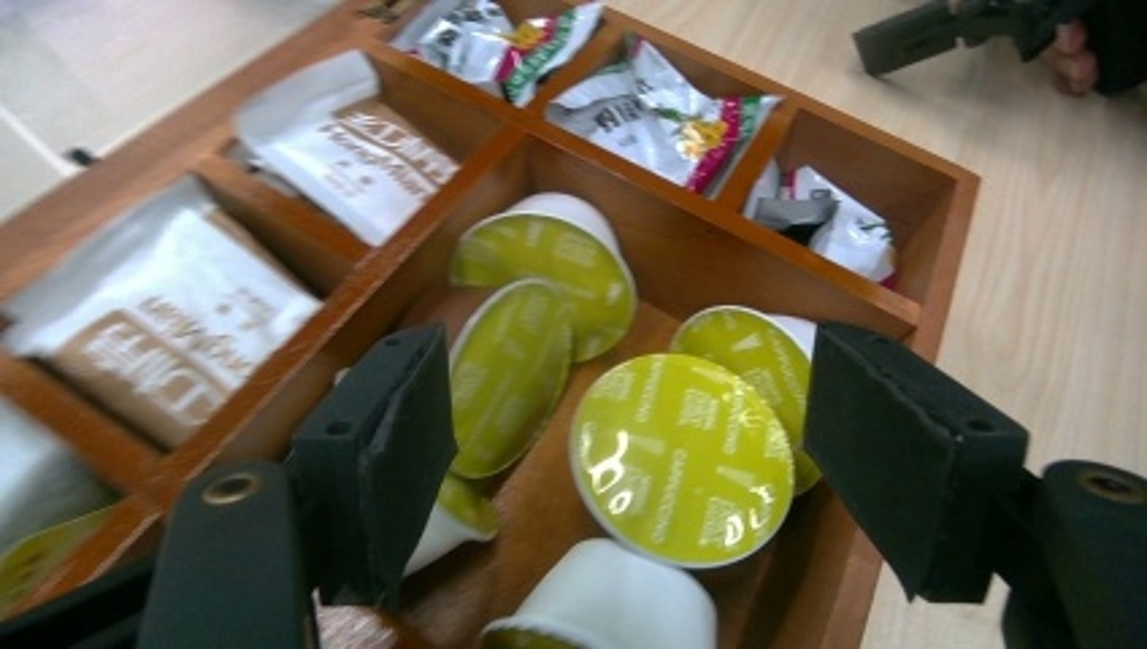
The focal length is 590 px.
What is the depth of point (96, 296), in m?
0.138
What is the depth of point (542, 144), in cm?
17.1
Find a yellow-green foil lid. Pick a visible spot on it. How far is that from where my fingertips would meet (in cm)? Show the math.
Where the fingertips would meet: pixel (623, 363), depth ≈ 11.4 cm
Yellow-green foil lid: pixel (680, 442), depth ≈ 14.0 cm
Forward = object depth - fingertip depth = 14.0 - 11.4 = 2.6 cm
Right of the fingertips ≈ 1.6 cm
Down from the fingertips ≈ 2.0 cm
Total distance = √(forward² + right² + down²) = √(2.6² + 1.6² + 2.0²) = 3.6 cm
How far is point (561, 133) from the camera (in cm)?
17.1
